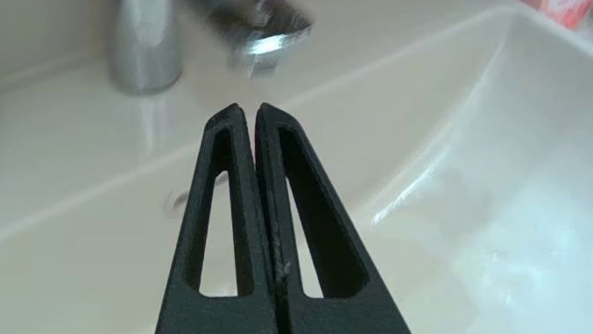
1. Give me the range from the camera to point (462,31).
It's 45.3 cm away.
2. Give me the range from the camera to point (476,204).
It's 46.1 cm away.
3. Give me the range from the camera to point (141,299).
It's 37.6 cm away.
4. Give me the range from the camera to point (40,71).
It's 37.2 cm away.
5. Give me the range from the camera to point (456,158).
It's 47.6 cm away.
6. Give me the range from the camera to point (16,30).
It's 34.3 cm away.
